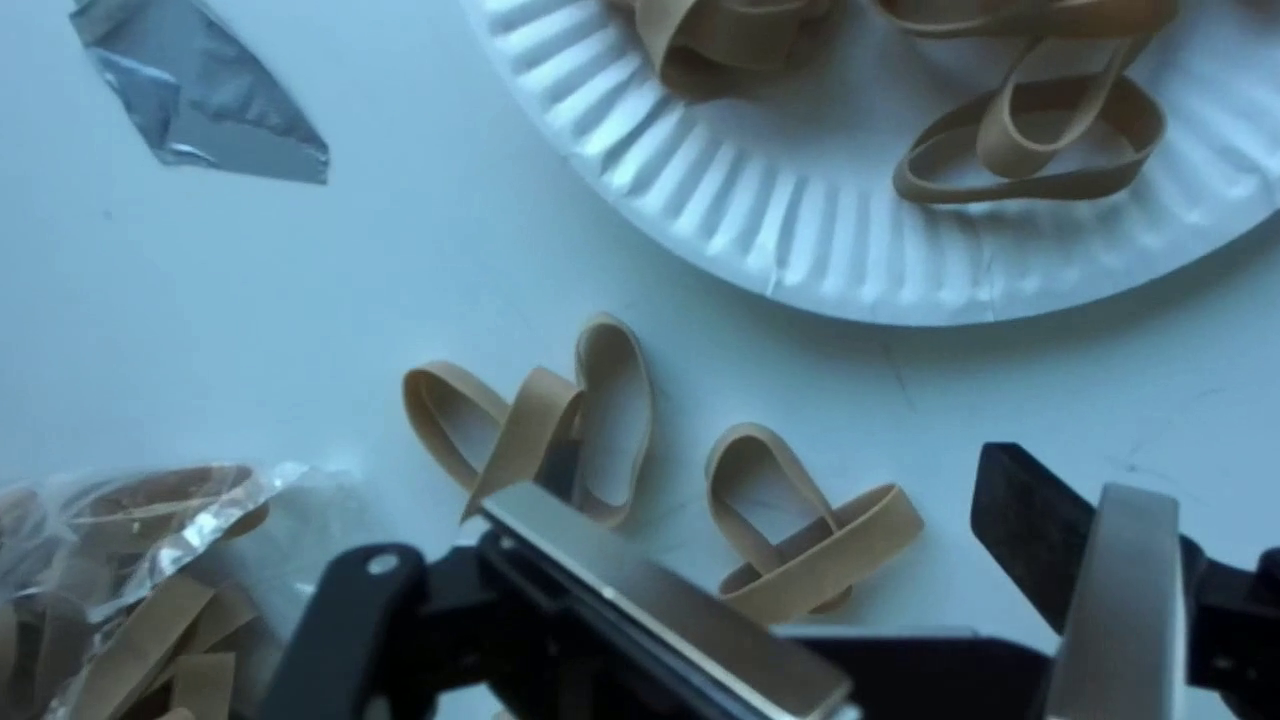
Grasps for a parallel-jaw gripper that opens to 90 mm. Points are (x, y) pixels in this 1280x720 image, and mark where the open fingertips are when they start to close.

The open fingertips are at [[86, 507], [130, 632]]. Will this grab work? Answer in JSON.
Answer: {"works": false, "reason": "slips"}

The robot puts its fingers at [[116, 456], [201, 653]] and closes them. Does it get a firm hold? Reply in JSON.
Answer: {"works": true}

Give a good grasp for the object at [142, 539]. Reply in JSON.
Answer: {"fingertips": [[138, 489], [189, 617]]}

